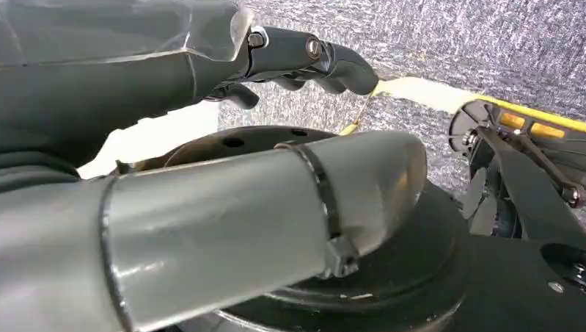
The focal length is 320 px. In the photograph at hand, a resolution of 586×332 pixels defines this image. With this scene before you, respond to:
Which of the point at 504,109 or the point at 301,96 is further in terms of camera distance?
the point at 301,96

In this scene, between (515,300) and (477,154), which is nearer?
(515,300)

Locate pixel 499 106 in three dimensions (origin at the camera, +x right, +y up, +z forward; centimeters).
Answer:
(29.1, 8.4, 43.7)

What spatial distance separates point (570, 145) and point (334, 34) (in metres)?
0.435

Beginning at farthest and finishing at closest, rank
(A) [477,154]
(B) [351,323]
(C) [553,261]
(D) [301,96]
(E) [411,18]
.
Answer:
(D) [301,96]
(E) [411,18]
(A) [477,154]
(C) [553,261]
(B) [351,323]

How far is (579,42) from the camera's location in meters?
0.373

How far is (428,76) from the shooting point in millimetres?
512

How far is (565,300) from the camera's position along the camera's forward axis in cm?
13.1

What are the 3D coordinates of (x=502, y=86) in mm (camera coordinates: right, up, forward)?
(296, 113, 438)

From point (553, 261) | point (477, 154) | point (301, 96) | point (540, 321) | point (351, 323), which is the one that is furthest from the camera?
point (301, 96)

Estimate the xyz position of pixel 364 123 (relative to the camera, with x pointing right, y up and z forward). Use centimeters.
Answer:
(14.1, 8.4, 62.3)

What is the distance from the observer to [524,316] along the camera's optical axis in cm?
12.0

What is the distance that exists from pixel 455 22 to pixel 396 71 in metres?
0.116

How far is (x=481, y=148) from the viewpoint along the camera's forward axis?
37.1 centimetres

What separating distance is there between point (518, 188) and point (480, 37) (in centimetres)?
30.2

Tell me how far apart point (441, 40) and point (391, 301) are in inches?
20.45

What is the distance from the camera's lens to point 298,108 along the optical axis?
754mm

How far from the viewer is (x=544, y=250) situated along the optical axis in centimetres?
16.4

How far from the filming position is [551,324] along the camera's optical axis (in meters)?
0.118

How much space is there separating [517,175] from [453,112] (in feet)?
0.825

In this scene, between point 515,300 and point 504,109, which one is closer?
point 515,300

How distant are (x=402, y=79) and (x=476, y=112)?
0.139 meters

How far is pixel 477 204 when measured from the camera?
10.41 inches
